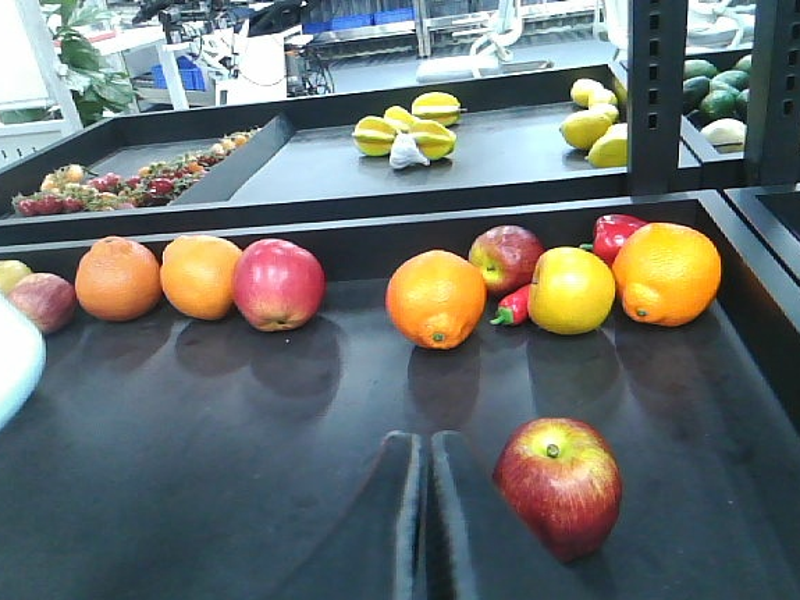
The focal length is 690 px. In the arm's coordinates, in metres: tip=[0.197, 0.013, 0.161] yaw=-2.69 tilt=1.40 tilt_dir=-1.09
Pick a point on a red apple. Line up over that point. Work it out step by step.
Red apple: at (555, 472)
Where the gripper would land: below the picture
Offset right in the picture ≈ 0.054 m
Offset up in the picture ≈ 0.204 m
Picture right, in the arm's axes = (cos(yaw), sin(yaw)) = (cos(-2.69), sin(-2.69)) = (-0.900, -0.436)
Picture up, in the arm's axes = (-sin(yaw), cos(yaw)) = (0.436, -0.900)
Move = offset right * picture right + offset up * picture up = 0.054 * (-0.900, -0.436) + 0.204 * (0.436, -0.900) = (0.040, -0.207) m
New position = tip + move = (0.197, 0.013) + (0.040, -0.207) = (0.237, -0.194) m
Length of the move = sqrt(0.040^2 + (-0.207)^2) = 0.211 m
Lined up before moving (within 0.02 m)? 0.211 >= 0.02, so no
